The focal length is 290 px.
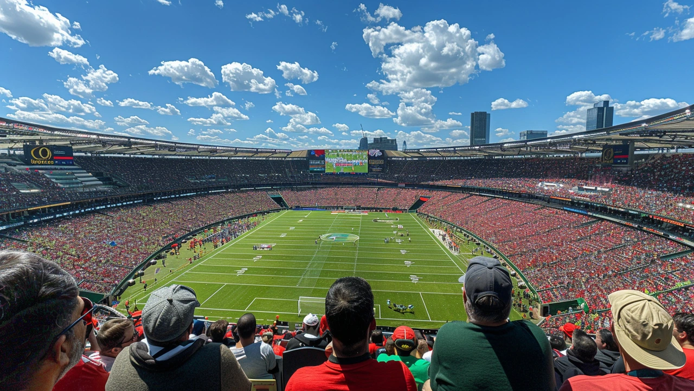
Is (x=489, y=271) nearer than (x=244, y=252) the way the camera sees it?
Yes

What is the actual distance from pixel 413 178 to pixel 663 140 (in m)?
45.5

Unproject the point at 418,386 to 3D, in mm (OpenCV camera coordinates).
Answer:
(905, 2408, 3707)

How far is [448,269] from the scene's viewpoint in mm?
28984

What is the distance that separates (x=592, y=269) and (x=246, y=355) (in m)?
28.2

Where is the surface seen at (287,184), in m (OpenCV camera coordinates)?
(-14.90, -2.76, 73.19)

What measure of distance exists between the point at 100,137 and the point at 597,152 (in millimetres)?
66949

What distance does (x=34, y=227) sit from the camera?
2905 cm

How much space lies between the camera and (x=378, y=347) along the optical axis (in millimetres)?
6297

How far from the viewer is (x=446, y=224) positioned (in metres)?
46.4

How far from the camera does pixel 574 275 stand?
74.2 feet

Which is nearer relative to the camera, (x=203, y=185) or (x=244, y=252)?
(x=244, y=252)

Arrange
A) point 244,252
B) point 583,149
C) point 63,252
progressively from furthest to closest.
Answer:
point 583,149, point 244,252, point 63,252

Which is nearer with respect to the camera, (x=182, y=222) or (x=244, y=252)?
(x=244, y=252)

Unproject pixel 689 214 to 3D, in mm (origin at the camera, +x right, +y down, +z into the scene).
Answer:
(27606, 1549, 23688)

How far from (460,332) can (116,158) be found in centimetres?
6486

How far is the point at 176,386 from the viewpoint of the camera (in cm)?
180

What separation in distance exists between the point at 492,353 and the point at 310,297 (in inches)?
898

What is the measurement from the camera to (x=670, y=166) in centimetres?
3253

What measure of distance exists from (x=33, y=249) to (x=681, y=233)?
53385mm

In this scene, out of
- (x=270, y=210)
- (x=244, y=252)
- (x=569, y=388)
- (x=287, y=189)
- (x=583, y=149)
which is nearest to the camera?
(x=569, y=388)

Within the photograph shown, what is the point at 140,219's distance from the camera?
39.0 m

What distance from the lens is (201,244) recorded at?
35938 mm
